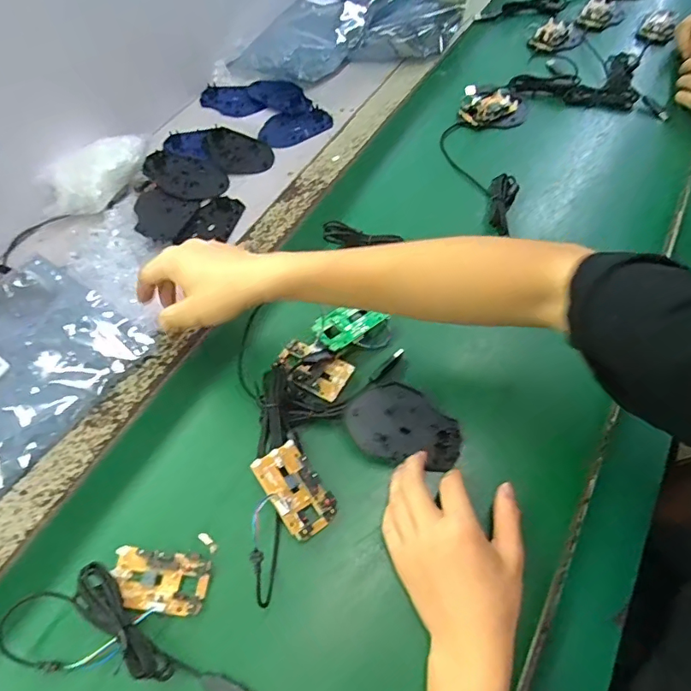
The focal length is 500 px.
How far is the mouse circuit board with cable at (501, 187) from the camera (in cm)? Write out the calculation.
Opposite edges: (501, 87), (491, 231)
Physical size ≈ 19.7 cm
Size in the image = √((501 - 491)² + (231 - 87)²) = 144 px
Depth = focal length · physical size / size in the image = 500 · 19.7 / 144 = 68.4 cm
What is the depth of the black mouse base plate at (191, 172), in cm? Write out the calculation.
Opposite edges: (143, 165), (228, 188)
Physical size ≈ 11.7 cm
Size in the image = √((228 - 143)² + (188 - 165)²) = 88 px
Depth = focal length · physical size / size in the image = 500 · 11.7 / 88 = 66.5 cm
